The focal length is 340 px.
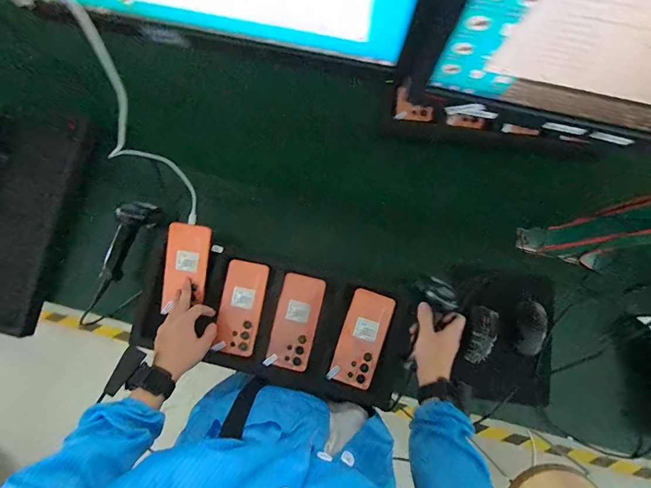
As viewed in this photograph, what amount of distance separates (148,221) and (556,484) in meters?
1.284

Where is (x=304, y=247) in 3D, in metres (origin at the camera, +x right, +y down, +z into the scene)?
(-0.042, 0.007, 0.675)

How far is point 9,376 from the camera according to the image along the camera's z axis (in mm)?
1786

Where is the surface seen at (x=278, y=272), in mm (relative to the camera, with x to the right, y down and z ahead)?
(-91, 55, 663)

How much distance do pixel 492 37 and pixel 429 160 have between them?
614 millimetres

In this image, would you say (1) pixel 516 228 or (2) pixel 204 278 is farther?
(1) pixel 516 228

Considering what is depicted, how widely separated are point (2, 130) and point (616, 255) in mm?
1375

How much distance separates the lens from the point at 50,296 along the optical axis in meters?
0.764

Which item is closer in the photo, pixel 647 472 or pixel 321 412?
pixel 321 412

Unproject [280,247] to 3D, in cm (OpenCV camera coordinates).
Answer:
(-8.7, 0.7, 67.0)

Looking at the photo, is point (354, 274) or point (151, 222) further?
point (151, 222)

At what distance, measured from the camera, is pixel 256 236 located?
66.6cm

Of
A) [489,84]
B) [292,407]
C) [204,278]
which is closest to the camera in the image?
[489,84]

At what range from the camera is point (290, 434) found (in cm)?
49.5

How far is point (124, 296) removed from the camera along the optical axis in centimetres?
73.5

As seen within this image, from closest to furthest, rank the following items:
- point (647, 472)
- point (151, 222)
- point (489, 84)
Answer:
point (489, 84) → point (151, 222) → point (647, 472)

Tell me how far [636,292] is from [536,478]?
2.141 feet

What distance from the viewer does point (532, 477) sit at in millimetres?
1011

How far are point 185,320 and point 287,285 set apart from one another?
0.189m

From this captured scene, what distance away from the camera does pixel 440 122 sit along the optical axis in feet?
2.539

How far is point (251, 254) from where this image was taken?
2.177 ft

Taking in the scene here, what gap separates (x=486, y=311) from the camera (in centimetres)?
71.2

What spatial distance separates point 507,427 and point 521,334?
97.1 cm
